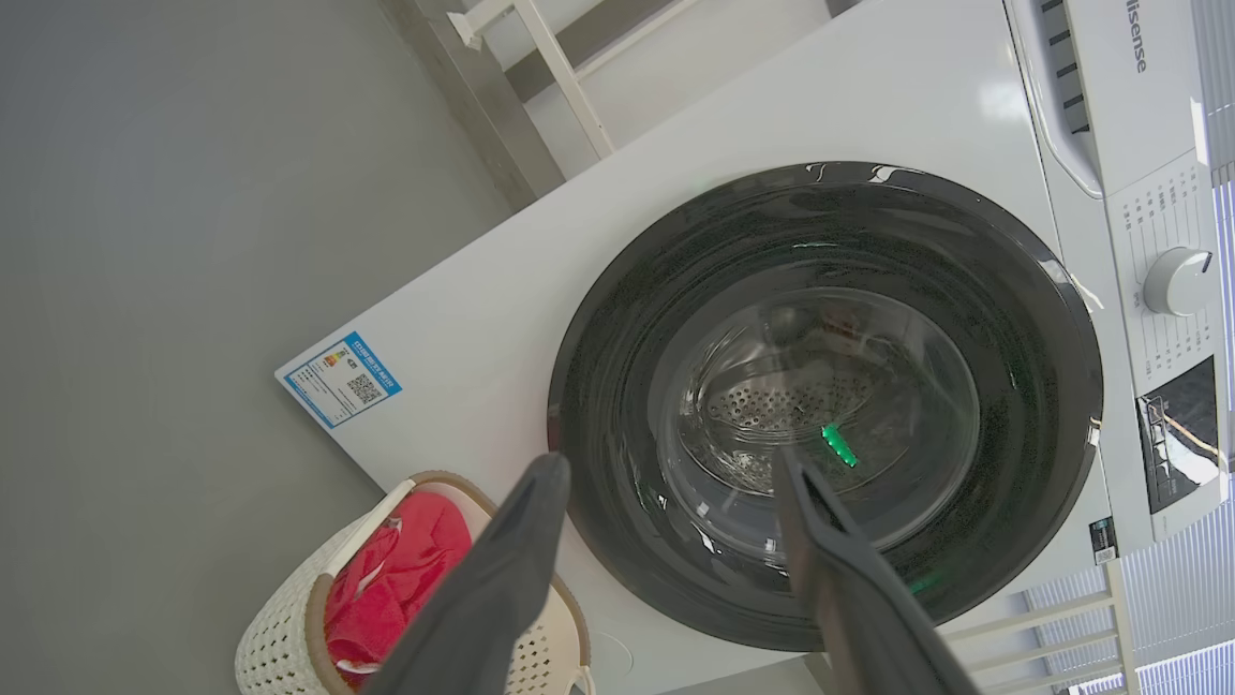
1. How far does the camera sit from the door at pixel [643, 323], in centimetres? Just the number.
41.6
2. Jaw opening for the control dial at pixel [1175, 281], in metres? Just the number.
0.057
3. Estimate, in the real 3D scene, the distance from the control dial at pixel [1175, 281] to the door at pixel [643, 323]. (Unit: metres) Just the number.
0.399
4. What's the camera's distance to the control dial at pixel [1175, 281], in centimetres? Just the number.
38.0
